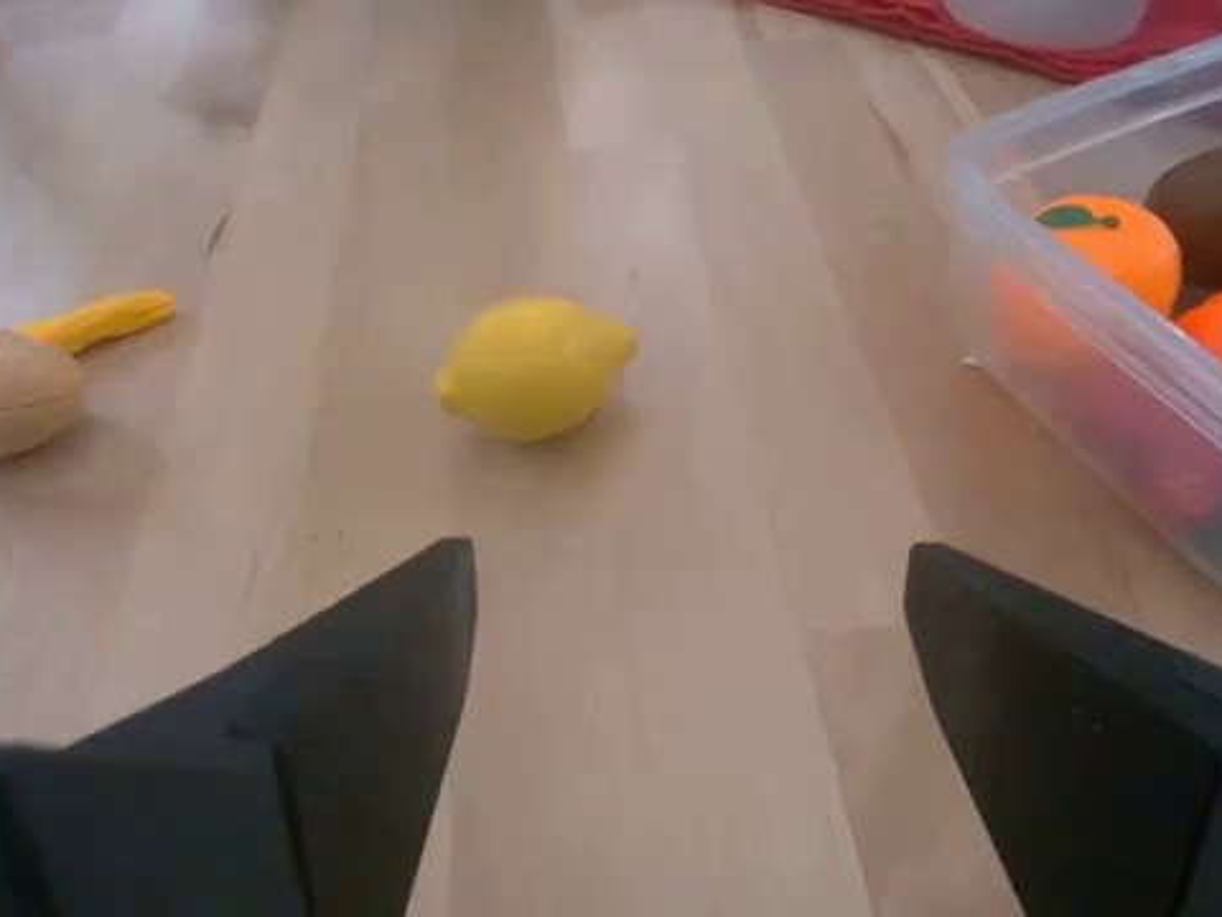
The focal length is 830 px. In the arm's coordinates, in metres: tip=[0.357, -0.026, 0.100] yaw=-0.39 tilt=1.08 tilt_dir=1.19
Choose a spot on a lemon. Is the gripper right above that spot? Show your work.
Lemon: pixel (540, 362)
Where the gripper would land: (681, 843)
Gap right in the image ≈ -0.036 m
Gap up in the image ≈ 0.119 m
Image right, in the arm's axes = (cos(yaw), sin(yaw)) = (cos(-0.39), sin(-0.39)) = (0.925, -0.380)
Image up, in the arm's axes = (-sin(yaw), cos(yaw)) = (0.380, 0.925)
Move = gap right * image right + gap up * image up = -0.036 * (0.925, -0.380) + 0.119 * (0.380, 0.925) = (0.012, 0.124) m
Target = tip + move = (0.357, -0.026) + (0.012, 0.124) = (0.369, 0.098) m
Length of the move = sqrt(0.012^2 + 0.124^2) = 0.125 m
Lined up (within 0.02 m)? 0.125 >= 0.02, so no
